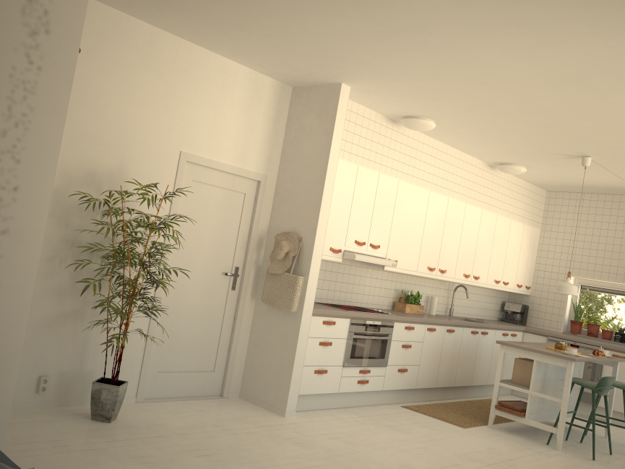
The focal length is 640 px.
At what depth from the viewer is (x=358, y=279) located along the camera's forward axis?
22.7 ft

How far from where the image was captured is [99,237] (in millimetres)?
4702

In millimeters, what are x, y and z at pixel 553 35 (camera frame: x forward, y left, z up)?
(3784, -1424, 1177)

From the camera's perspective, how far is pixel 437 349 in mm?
7161

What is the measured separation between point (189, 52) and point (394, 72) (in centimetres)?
164

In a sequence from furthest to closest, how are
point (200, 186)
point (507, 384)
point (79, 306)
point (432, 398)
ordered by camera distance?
point (432, 398) → point (507, 384) → point (200, 186) → point (79, 306)

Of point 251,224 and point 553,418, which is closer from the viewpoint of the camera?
point 251,224

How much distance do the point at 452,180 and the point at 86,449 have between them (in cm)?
509

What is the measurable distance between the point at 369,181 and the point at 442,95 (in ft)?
4.16

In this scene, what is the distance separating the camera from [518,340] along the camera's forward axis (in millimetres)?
8595

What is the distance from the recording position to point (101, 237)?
15.5ft

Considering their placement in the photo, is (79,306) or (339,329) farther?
(339,329)

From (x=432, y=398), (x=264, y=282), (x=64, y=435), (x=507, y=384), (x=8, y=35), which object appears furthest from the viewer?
(x=432, y=398)

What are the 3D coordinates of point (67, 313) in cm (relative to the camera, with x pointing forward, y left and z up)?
(458, 176, -57)

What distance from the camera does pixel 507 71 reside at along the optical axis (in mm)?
4554

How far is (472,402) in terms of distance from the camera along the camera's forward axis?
24.9 feet

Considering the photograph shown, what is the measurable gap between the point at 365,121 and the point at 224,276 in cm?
206

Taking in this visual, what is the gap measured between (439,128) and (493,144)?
740 millimetres

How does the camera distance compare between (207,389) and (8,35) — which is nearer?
(8,35)

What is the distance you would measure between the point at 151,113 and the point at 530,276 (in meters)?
6.30

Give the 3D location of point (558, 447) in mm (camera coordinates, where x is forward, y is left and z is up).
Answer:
(5934, -2259, -1960)

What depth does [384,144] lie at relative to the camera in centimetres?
649

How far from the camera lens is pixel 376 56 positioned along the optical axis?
185 inches
